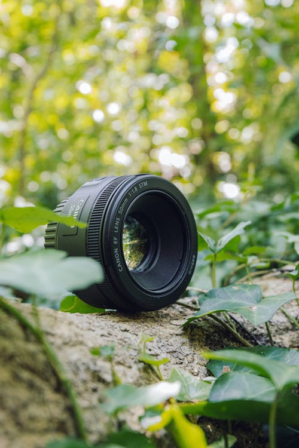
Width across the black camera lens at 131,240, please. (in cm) 7.3 cm
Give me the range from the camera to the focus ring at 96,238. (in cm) 28.3 cm
